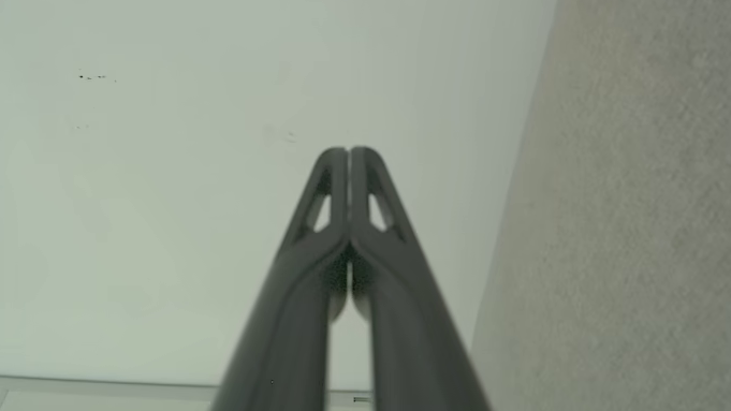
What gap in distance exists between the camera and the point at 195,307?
952mm

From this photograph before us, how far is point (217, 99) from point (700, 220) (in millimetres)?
568

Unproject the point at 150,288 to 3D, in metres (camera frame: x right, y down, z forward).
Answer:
(-0.372, 0.141, 0.914)

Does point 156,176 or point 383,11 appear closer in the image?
point 383,11

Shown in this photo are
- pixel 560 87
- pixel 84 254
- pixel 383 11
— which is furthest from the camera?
pixel 84 254

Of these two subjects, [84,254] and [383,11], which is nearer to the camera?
[383,11]

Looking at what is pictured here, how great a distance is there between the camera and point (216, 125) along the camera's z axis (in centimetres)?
68.5

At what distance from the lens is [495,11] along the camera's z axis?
1.873ft

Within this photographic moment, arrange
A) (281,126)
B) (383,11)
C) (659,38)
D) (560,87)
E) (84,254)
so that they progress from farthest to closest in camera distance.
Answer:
(84,254)
(281,126)
(383,11)
(560,87)
(659,38)

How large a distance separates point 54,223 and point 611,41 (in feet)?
2.715

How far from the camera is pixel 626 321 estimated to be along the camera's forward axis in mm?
278

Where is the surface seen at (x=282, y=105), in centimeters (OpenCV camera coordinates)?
(-10.7, -13.0, 66.4)

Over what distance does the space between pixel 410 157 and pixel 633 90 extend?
18.46 inches

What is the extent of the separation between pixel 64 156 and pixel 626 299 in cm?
72.1

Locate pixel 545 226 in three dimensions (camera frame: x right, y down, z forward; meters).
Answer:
(0.130, 0.014, 0.389)

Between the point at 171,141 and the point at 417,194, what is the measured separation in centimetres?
35.4

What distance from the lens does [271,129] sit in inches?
27.15

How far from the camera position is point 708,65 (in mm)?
202

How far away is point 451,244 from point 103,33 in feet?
1.902

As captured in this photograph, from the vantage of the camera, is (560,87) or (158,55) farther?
(158,55)

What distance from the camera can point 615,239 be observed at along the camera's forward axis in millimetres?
286

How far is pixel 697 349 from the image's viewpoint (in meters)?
0.223

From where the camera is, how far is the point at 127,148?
0.712 m
